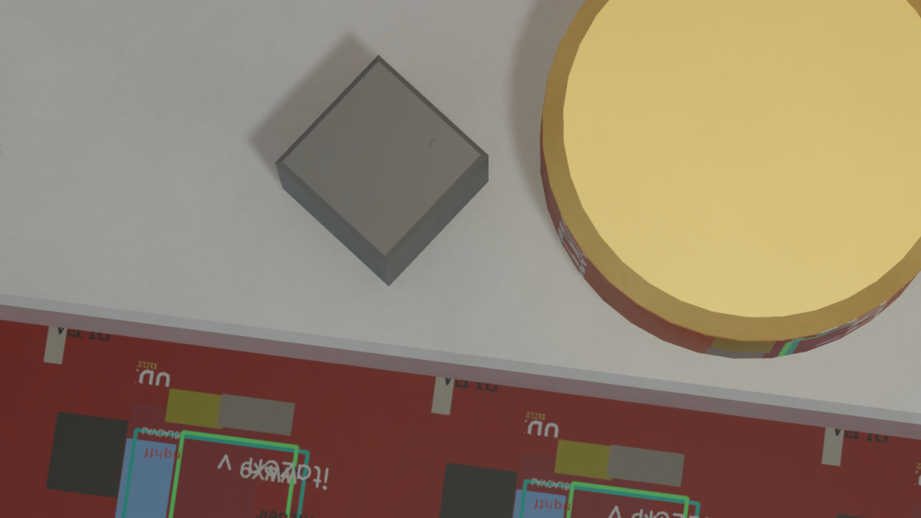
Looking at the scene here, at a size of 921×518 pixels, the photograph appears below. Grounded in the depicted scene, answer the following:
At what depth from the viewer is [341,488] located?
53.25 inches

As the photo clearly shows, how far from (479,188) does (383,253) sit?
3.7cm

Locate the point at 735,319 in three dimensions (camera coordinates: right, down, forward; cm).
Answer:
(5.3, 1.2, 66.5)

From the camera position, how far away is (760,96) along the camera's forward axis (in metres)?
0.671

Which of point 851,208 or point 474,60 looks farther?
point 474,60

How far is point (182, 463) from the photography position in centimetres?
135.5

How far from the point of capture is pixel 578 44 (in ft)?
2.209

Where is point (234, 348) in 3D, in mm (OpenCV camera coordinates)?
(-48, 19, 724)

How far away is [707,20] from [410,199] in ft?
0.224

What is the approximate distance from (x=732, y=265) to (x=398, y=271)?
72 millimetres

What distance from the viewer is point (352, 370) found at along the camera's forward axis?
1.360 metres

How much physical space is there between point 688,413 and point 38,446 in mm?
258

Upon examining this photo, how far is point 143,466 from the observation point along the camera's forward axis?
135.4cm

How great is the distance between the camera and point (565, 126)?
670 millimetres

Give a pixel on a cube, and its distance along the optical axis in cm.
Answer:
(383, 170), 67.6 cm

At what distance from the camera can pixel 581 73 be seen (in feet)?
2.205
